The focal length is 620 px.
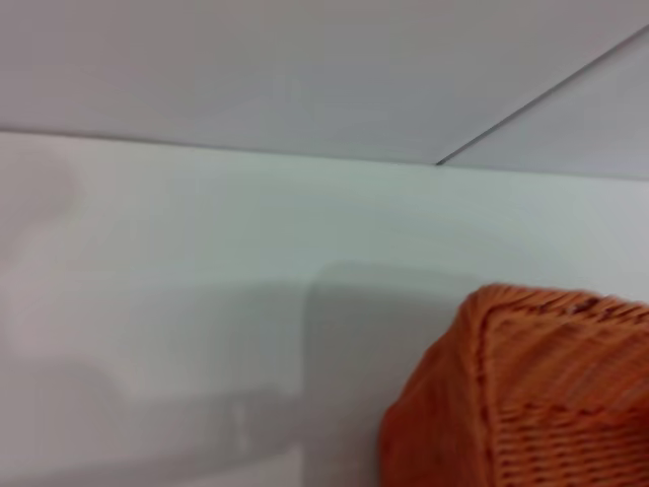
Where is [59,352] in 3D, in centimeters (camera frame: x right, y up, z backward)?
(-10.6, -4.4, -25.5)

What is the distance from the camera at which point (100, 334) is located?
0.872 ft

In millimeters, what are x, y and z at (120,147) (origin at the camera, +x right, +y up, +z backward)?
(-95, 48, -300)

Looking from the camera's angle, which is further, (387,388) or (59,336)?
(387,388)

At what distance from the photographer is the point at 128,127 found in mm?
293

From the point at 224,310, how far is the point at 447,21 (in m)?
0.164

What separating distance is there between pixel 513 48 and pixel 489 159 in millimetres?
134

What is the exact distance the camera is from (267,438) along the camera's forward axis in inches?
11.22

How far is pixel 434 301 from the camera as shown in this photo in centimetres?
36.8

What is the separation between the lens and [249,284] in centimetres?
31.0

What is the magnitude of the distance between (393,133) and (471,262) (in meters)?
0.102

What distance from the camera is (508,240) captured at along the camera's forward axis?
42.0 cm

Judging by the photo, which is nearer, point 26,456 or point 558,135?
point 26,456

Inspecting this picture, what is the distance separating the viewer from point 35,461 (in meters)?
0.238

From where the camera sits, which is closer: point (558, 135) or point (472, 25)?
point (472, 25)

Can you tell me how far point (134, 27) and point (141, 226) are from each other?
9.6 cm

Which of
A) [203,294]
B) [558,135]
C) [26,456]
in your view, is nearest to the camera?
[26,456]

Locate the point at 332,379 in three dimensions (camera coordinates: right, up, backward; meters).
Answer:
(0.007, -0.068, -0.313)

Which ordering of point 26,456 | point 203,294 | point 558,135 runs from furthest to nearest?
1. point 558,135
2. point 203,294
3. point 26,456

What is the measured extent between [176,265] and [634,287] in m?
0.364

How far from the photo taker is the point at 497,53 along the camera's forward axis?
11.47 inches

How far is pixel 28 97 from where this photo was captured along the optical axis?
0.851 ft

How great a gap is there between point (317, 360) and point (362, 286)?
5.4 centimetres
